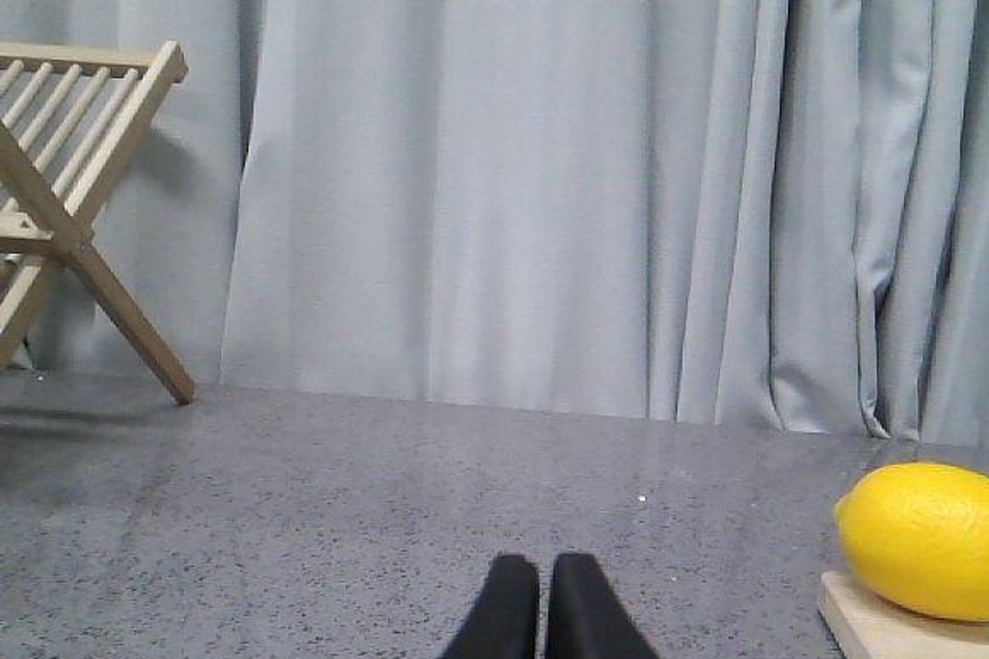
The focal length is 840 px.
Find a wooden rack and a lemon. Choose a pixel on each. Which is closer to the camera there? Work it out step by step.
Wooden rack: at (77, 189), depth ~ 53.5 cm
Lemon: at (952, 538), depth ~ 33.7 cm
Compare the depths: 33.7 < 53.5
Closer to the camera: lemon
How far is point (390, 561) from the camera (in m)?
0.422
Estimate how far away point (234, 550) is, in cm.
42.2
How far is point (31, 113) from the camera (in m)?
0.620
